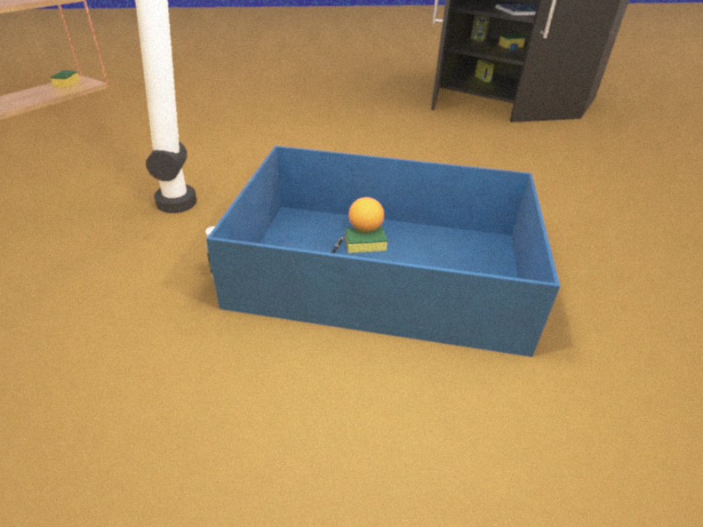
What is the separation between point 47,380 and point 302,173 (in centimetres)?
68.3

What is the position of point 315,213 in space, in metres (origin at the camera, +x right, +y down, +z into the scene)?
(-0.093, -0.128, 1.229)

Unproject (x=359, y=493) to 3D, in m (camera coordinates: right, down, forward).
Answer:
(0.011, 0.320, 0.666)

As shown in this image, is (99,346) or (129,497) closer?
(129,497)

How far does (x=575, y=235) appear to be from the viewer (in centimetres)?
119.0

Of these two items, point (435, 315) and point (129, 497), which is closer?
point (129, 497)

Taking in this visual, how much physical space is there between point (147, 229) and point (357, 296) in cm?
60.1

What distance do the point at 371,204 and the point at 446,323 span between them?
0.339 m

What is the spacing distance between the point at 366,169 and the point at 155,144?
50.0 cm

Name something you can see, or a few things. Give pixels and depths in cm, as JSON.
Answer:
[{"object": "sponge", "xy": [365, 240], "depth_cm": 108.9}]

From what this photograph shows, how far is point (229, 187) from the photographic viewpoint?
1.330m

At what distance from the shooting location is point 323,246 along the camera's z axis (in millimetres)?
1117

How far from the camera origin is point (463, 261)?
3.569 ft

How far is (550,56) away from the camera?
5.374 ft

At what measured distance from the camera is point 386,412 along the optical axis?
0.771 metres

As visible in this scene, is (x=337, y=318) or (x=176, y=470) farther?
(x=337, y=318)

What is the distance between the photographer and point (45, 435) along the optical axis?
72.2 cm

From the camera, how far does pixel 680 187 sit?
1406 mm
